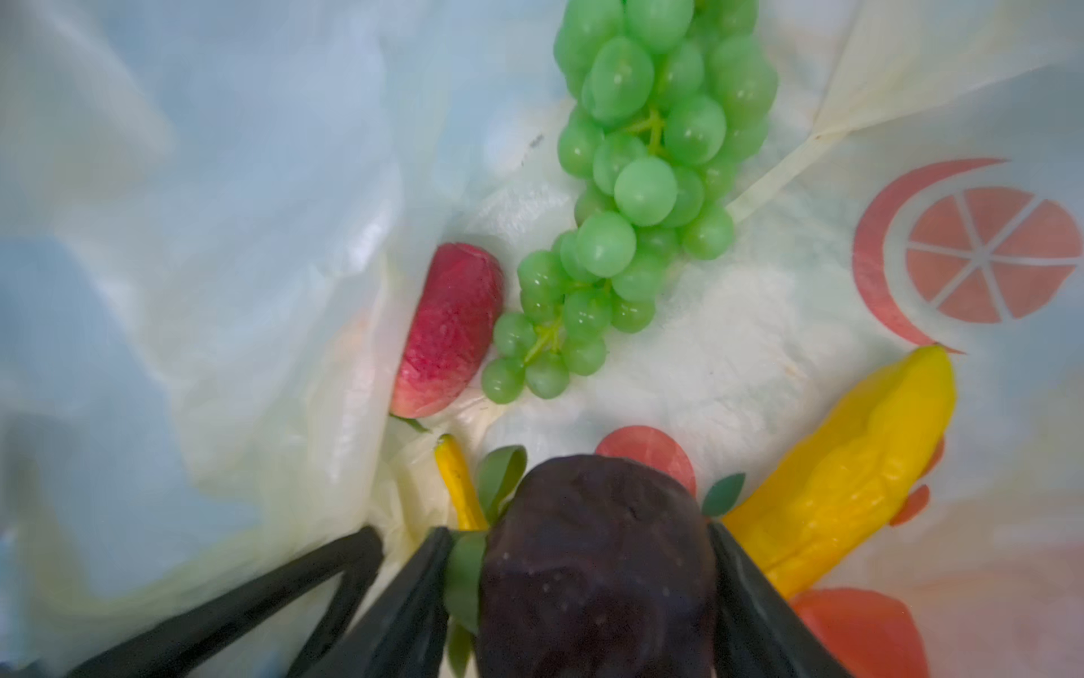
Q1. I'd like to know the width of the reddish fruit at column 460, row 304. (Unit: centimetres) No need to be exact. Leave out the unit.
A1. 3

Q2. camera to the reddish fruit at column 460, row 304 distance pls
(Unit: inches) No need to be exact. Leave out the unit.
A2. 6

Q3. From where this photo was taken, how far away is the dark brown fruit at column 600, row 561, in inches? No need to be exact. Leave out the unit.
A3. 3

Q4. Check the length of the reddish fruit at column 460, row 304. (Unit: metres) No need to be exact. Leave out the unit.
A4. 0.07

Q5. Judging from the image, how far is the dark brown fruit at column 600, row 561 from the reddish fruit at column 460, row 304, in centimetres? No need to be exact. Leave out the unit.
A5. 11

